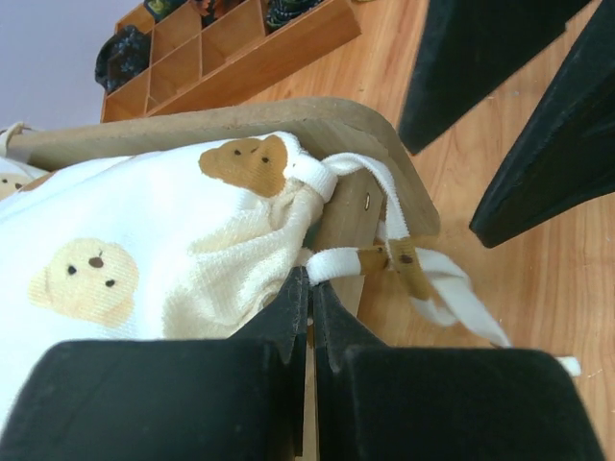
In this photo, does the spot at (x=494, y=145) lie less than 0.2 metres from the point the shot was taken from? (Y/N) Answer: N
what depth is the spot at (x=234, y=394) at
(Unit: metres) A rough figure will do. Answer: around 0.03 metres
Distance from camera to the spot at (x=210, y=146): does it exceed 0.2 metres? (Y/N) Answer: N
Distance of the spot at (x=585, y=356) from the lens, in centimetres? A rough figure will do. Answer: around 21 centimetres
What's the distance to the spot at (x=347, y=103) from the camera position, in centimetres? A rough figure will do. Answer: around 16 centimetres
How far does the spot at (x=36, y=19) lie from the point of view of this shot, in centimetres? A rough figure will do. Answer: around 51 centimetres
